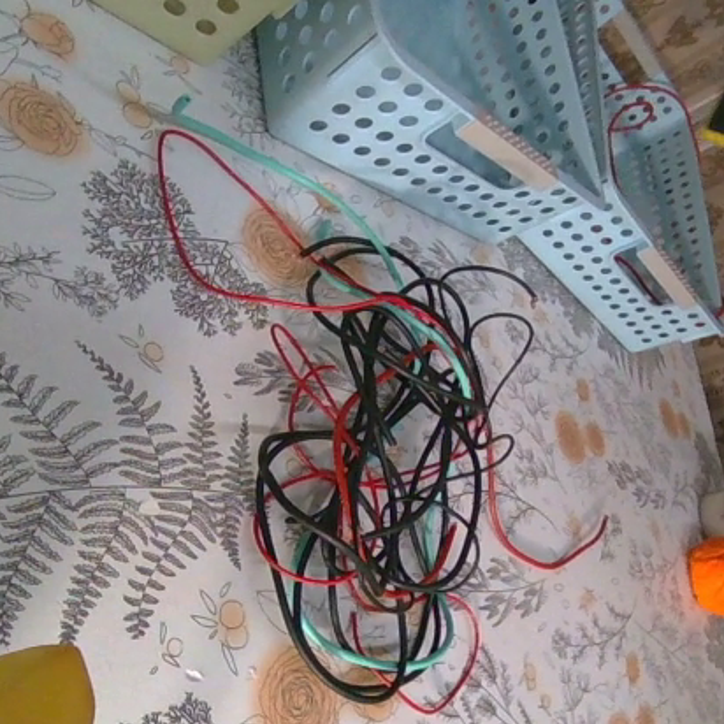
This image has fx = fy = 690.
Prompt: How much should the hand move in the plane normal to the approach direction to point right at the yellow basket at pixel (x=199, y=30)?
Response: You'd move 3.6 inches left and 3.8 inches up.

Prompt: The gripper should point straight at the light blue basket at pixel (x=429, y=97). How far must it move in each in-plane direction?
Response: Slide 0.2 inches right and 2.7 inches up.

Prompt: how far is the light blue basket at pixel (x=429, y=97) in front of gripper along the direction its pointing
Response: That'd be 10.6 inches.

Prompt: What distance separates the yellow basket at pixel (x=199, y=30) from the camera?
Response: About 11.3 inches from the camera.

